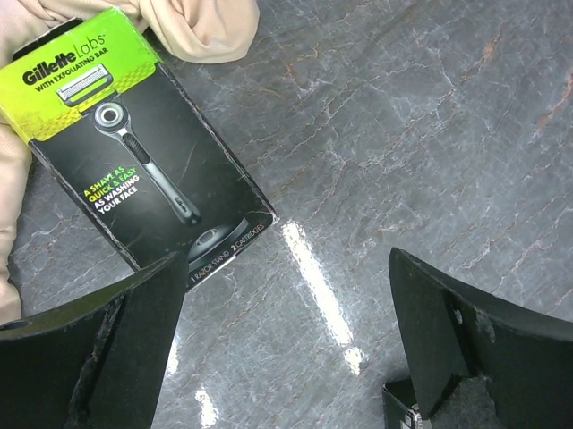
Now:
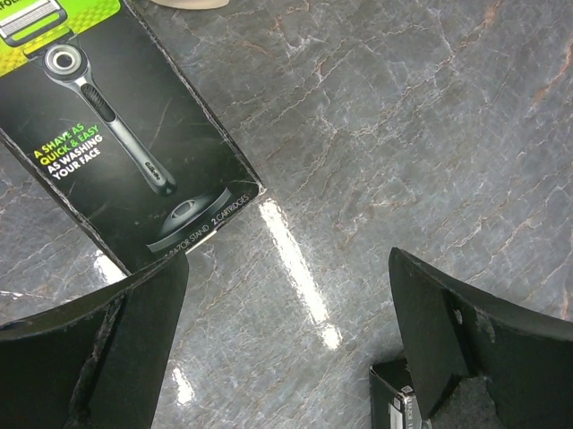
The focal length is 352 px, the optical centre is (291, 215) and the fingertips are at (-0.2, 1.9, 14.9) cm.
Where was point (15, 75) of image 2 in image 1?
[71, 129]
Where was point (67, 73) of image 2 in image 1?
[112, 125]
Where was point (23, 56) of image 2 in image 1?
[78, 114]
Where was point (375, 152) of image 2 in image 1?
[382, 180]
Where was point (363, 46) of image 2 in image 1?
[367, 85]
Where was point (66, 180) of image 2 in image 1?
[109, 214]
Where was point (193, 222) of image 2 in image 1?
[215, 249]
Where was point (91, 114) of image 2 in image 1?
[130, 158]
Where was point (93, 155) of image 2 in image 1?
[131, 193]
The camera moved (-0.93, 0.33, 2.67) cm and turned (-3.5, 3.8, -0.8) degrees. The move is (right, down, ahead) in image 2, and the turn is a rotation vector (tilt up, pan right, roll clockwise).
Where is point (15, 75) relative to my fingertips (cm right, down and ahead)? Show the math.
Same point in image 1: (71, 129)
Lens distortion: small
Corrected for the turn = (71, 129) rotated by (3.5, -3.8, 0.8) degrees = (34, 98)
Parallax in y = 98 - 75 = 23 px
Pixels from centre = 98 - 215 = -117 px
Depth = (focal length * move down - pixels from centre * move ahead) / parallax = (352 * 0.33 - (-117) * 2.67) / 23 = (116.16 - (-312.39)) / 23 = 428.55 / 23 = 18.6 cm
Right of the camera ≈ -14.8 cm
Down from the camera ≈ -7.5 cm
Offset = (right, down, depth) - fingertips = (-14.8, -7.5, 18.6) - (-0.2, 1.9, 14.9) = (-14.6, -9.4, 3.7) cm
Would closing now pinch that exact spot? no
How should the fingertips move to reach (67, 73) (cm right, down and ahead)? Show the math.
Same point in image 1: (112, 125)
Lens distortion: small
Corrected for the turn = (112, 125) rotated by (3.5, -3.8, 0.8) degrees = (79, 95)
Parallax in y = 95 - 73 = 22 px
Pixels from centre = 95 - 215 = -120 px
Depth = (focal length * move down - pixels from centre * move ahead) / parallax = (352 * 0.33 - (-120) * 2.67) / 22 = (116.16 - (-320.4)) / 22 = 436.56 / 22 = 19.8 cm
Right of the camera ≈ -12.8 cm
Down from the camera ≈ -8.1 cm
Offset = (right, down, depth) - fingertips = (-12.8, -8.1, 19.8) - (-0.2, 1.9, 14.9) = (-12.6, -10.0, 4.9) cm
Would closing now pinch that exact spot? no
